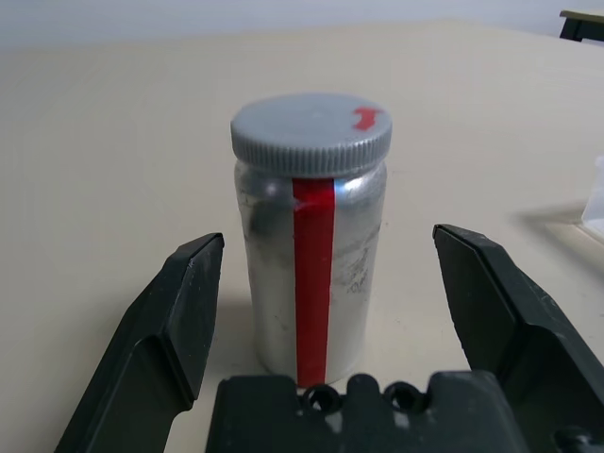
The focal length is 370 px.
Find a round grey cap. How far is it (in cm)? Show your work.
Pixel: (305, 127)
Edges: (231, 135), (390, 135)
Size in the image = 390 - 231 = 159 px
Physical size ~ 4.4 cm
Distance = focal length * physical size / size in the image = 370 * 4.4 / 159 = 10.2 cm
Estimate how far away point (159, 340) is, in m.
0.08
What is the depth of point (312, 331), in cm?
13.3
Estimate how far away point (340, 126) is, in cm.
10.4
